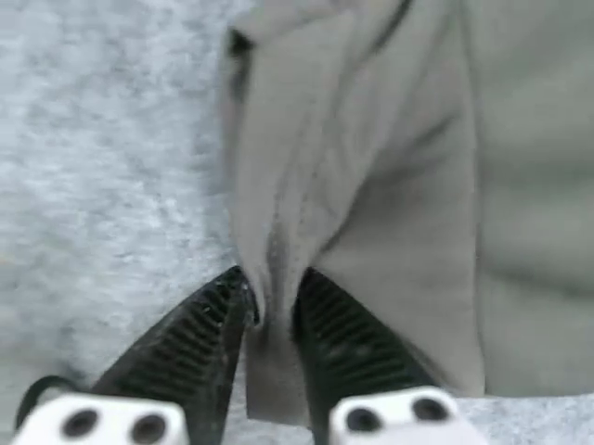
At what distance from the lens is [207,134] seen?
101mm

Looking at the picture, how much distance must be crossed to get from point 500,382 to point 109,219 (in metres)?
0.140

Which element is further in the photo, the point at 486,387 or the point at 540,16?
the point at 486,387

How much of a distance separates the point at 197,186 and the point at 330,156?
0.035 m

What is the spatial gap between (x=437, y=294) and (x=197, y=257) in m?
0.074

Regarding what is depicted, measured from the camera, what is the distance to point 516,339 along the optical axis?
0.142 metres

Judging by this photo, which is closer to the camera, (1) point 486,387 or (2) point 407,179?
(2) point 407,179

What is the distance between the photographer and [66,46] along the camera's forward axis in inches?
3.48

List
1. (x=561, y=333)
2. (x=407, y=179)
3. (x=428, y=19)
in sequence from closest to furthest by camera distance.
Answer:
(x=428, y=19) < (x=407, y=179) < (x=561, y=333)

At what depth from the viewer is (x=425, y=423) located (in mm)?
75

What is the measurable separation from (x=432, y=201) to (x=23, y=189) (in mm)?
104

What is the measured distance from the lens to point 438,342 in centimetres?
13.9

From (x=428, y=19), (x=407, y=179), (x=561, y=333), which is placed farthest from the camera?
(x=561, y=333)

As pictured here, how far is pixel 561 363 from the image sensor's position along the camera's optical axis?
0.147 m

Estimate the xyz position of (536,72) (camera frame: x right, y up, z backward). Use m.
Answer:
(0.061, 0.036, -0.105)

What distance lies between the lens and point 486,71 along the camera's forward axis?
0.104m

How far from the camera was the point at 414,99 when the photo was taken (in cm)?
10.4

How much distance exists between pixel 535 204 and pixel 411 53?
5.9 centimetres

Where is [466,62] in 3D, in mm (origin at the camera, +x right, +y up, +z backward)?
(42, 37, -102)

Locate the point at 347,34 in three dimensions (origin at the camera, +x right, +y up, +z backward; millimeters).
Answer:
(12, 41, -94)

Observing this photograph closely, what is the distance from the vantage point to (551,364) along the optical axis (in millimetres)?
147

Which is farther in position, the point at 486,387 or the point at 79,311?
the point at 486,387
